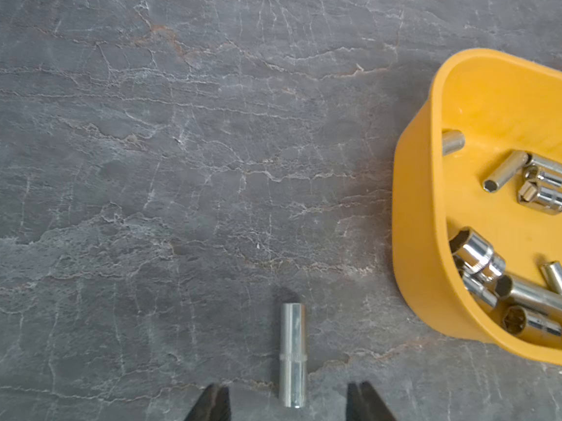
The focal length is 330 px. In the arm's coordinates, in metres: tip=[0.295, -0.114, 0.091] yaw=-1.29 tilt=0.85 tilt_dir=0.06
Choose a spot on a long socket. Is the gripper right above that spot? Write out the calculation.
Long socket: pixel (292, 351)
Where the gripper would land: (247, 371)
Gap right in the picture ≈ 0.021 m
Gap up in the picture ≈ 0.009 m
Picture right, in the arm's axes = (cos(yaw), sin(yaw)) = (cos(-1.29), sin(-1.29)) = (0.277, -0.961)
Picture up, in the arm's axes = (-sin(yaw), cos(yaw)) = (0.961, 0.277)
Move = gap right × picture right + gap up × picture up = 0.021 × (0.277, -0.961) + 0.009 × (0.961, 0.277) = (0.014, -0.018) m
New position = tip + move = (0.295, -0.114) + (0.014, -0.018) = (0.309, -0.132) m
Length of the move = √(0.014² + (-0.018)²) = 0.023 m
Lined up (within 0.02 m)? 0.023 ≥ 0.02, so no
